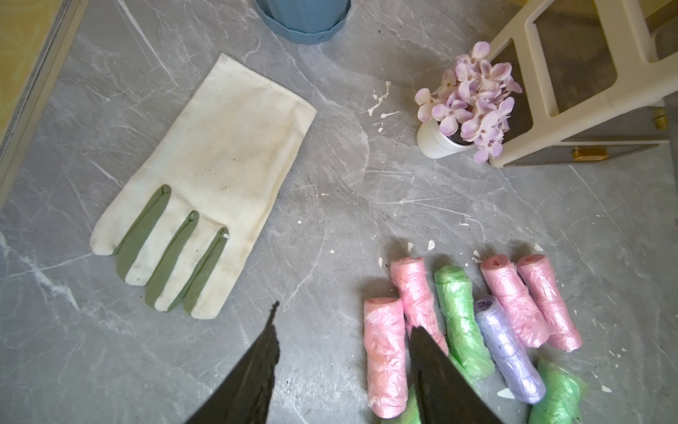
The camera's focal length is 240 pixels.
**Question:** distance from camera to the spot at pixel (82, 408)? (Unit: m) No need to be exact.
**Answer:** About 0.21 meters

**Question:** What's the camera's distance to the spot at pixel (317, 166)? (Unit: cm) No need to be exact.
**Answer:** About 29 centimeters

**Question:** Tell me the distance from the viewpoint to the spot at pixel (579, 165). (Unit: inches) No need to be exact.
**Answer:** About 15 inches

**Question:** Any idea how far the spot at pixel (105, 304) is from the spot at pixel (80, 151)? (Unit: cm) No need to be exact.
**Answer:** About 15 centimeters

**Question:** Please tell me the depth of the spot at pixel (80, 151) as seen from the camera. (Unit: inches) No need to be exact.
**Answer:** About 10 inches

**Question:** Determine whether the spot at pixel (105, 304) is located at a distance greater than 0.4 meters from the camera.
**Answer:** No

